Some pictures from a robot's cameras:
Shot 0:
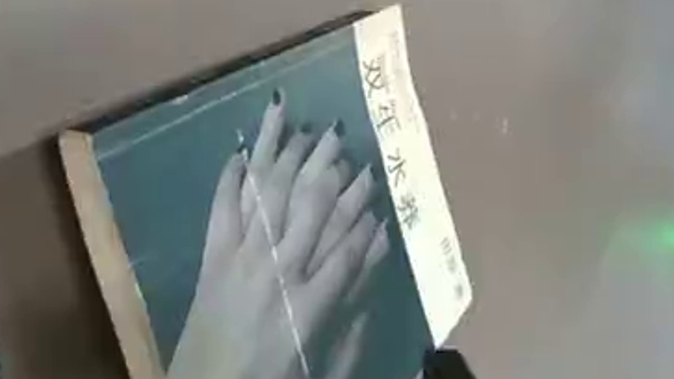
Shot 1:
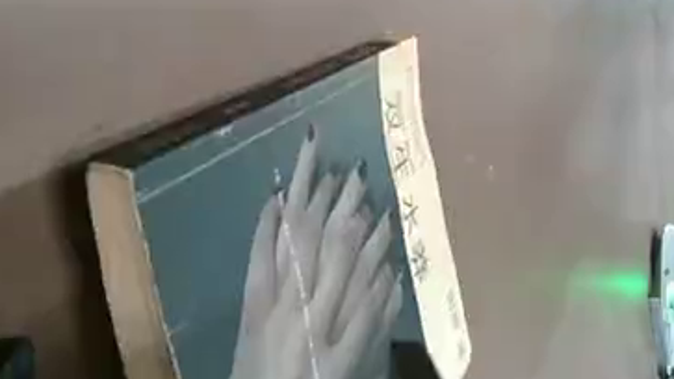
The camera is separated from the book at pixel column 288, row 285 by 21.6 centimetres.
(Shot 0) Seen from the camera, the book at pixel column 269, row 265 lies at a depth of 25.7 centimetres.
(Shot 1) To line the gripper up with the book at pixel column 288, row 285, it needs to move 1.8 centimetres to the right.
